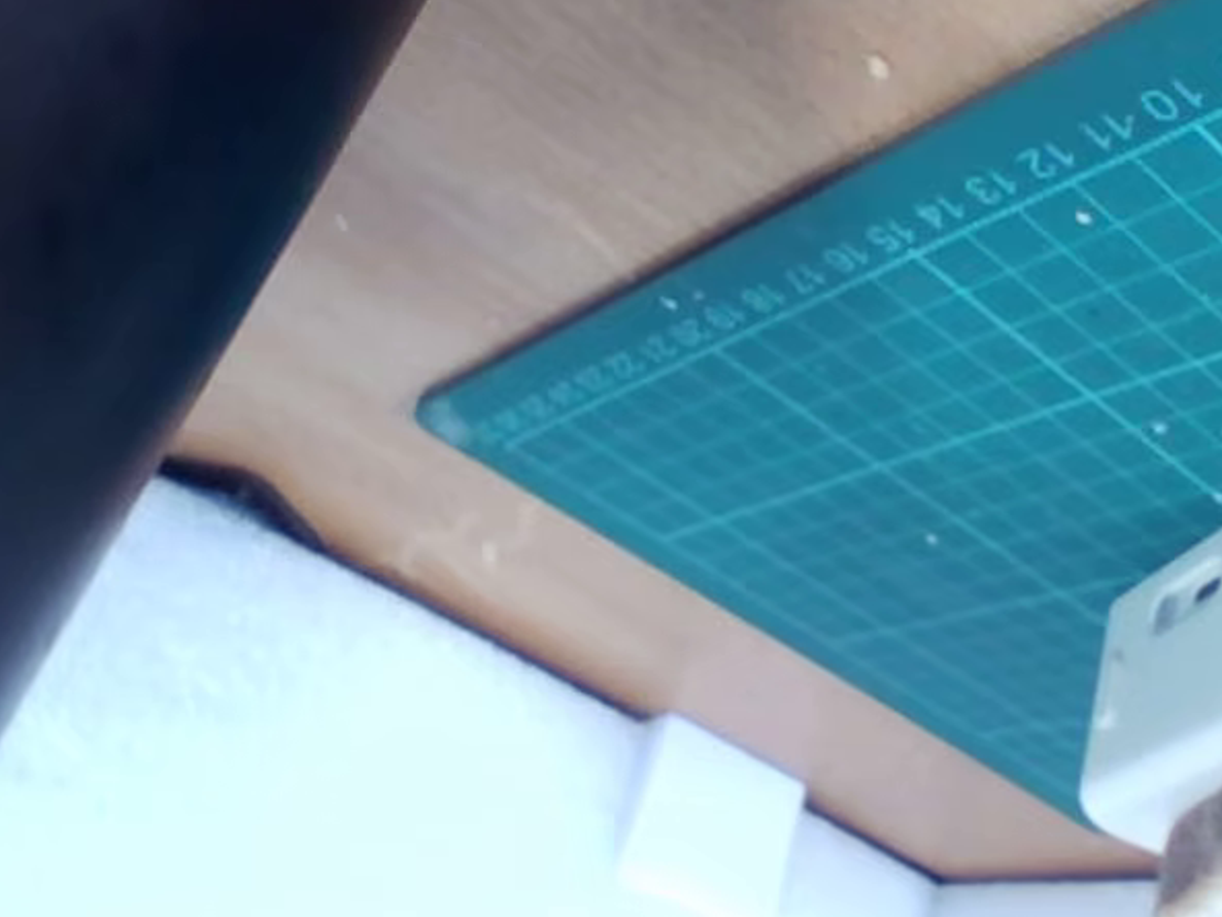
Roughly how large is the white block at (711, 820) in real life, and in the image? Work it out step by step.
True size ≈ 6.5 cm
Edge pixels: (690, 909), (730, 744)
Size in the image = √((730 − 690)² + (909 − 744)²) = 170 px
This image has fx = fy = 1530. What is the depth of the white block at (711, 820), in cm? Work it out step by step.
Distance from the camera = focal length × true size ÷ size in the image = 1530 × 6.5 ÷ 170 = 58.5 cm
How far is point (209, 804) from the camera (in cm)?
51.0
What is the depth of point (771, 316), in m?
0.36
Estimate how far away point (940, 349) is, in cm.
35.5
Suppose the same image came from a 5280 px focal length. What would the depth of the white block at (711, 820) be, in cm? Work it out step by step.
Distance from the camera = focal length × true size ÷ size in the image = 5280 × 6.5 ÷ 170 = 201.9 cm
